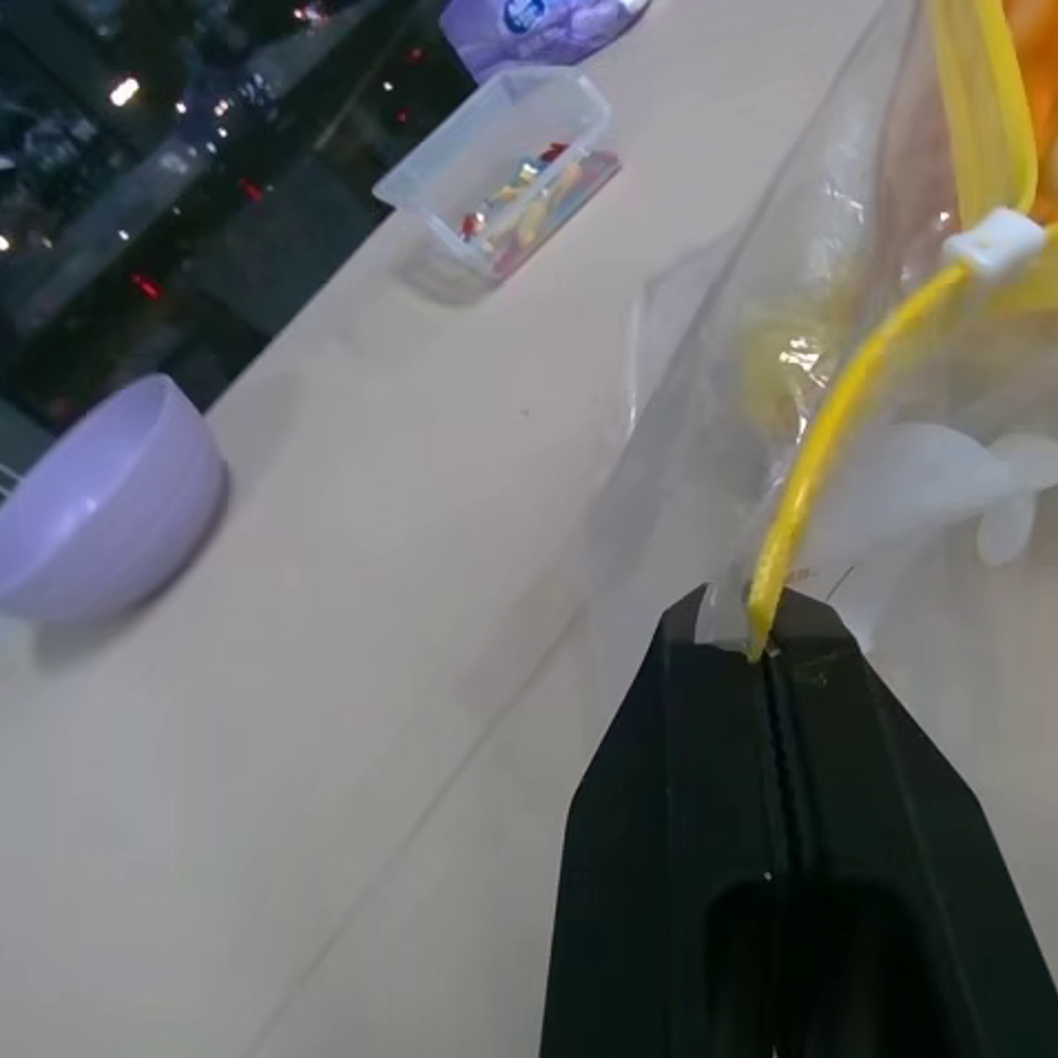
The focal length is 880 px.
**Width of the purple bowl at pixel (113, 510) please. [centimeters] Roughly is fine. Tell me briefly.**
The real-world width of the purple bowl at pixel (113, 510) is close to 11 cm.

